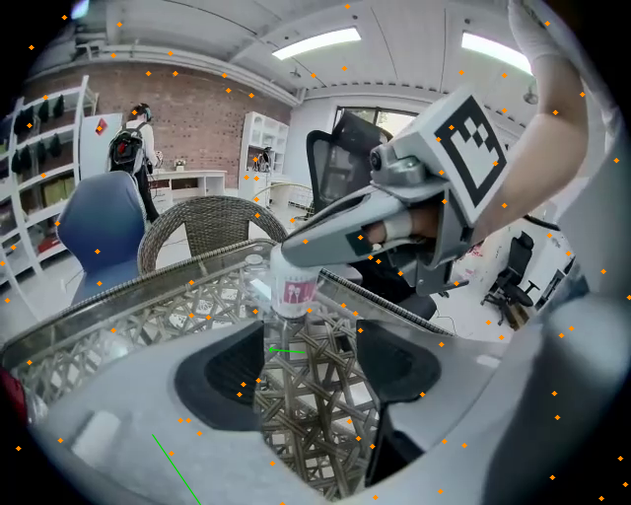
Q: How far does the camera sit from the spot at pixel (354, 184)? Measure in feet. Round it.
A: 2 feet
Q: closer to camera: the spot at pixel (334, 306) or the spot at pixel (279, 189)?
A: the spot at pixel (334, 306)
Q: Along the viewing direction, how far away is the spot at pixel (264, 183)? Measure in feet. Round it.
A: 9 feet
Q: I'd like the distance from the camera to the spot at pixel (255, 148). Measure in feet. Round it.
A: 9 feet
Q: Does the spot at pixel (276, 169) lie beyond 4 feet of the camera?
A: yep
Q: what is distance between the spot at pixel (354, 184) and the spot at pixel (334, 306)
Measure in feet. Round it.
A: 2 feet
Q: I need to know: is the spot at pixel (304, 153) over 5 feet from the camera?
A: yep
